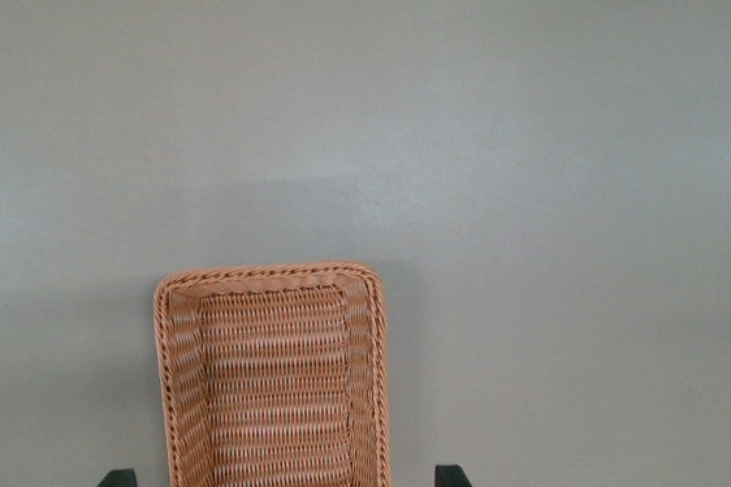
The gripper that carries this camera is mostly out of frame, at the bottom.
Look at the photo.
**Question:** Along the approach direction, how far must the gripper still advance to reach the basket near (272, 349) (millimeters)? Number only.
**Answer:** 434

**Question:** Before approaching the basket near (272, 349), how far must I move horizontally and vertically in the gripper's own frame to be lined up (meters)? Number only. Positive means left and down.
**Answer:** [0.042, 0.059]

